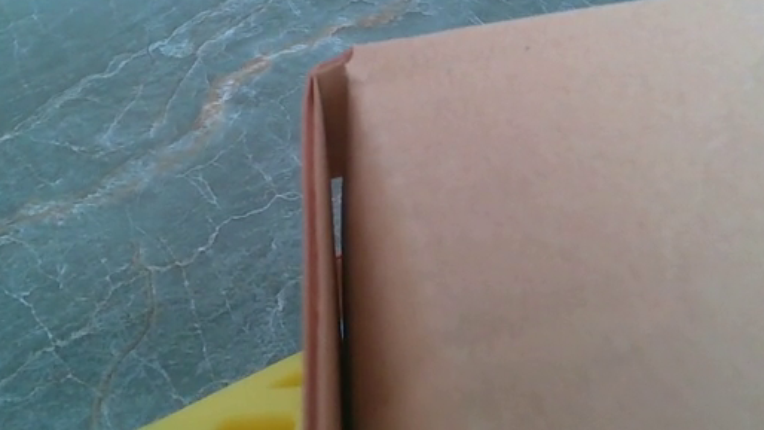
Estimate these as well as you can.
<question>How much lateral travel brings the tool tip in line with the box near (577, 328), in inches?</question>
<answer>To line the gripper up with the box near (577, 328), it needs to move 1.1 inches right.</answer>
